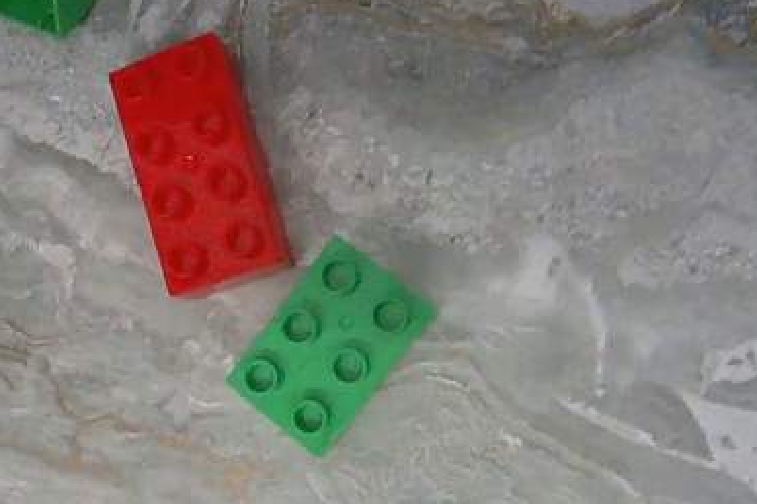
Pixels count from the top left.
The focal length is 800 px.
Operator: If you scanned the image starting at its left edge, which would you reach last, the long red brick at x=200, y=164 or the six-stud green brick at x=331, y=343?
(A) the six-stud green brick
(B) the long red brick
Robot: (A)
Operator: In a horizontally flipped, selfie-style version of this photo, is the long red brick at x=200, y=164 on the right or left?
(A) left
(B) right
Robot: (B)
Operator: In a NumPy image array indexed as img[row, col] with row 0 at the top, is the row index of the long red brick at x=200, y=164 smaller than that of the six-stud green brick at x=331, y=343?
(A) no
(B) yes
Robot: (B)
